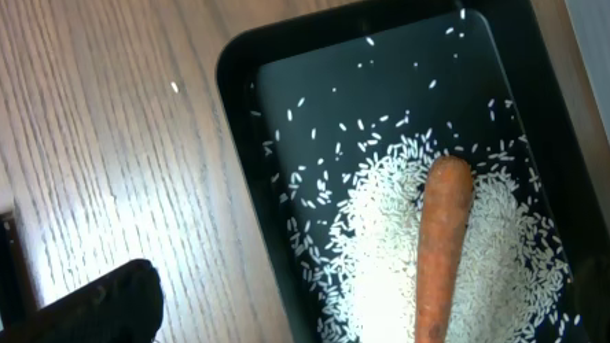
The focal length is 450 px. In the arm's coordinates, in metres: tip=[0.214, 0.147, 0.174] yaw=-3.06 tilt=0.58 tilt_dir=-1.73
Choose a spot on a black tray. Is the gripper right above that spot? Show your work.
Black tray: at (305, 56)
Going straight down, the gripper lands at: (317, 211)
Offset right in the picture ≈ -0.009 m
Offset up in the picture ≈ 0.096 m
Picture right, in the arm's axes = (cos(yaw), sin(yaw)) = (cos(-3.06), sin(-3.06)) = (-0.997, -0.082)
Picture up, in the arm's axes = (-sin(yaw), cos(yaw)) = (0.082, -0.997)
Move = offset right × picture right + offset up × picture up = -0.009 × (-0.997, -0.082) + 0.096 × (0.082, -0.997) = (0.017, -0.095) m
New position = tip + move = (0.214, 0.147) + (0.017, -0.095) = (0.231, 0.052) m
Distance to move = √(0.017² + (-0.095)²) = 0.097 m
Lined up (within 0.02 m)? 0.097 ≥ 0.02, so no
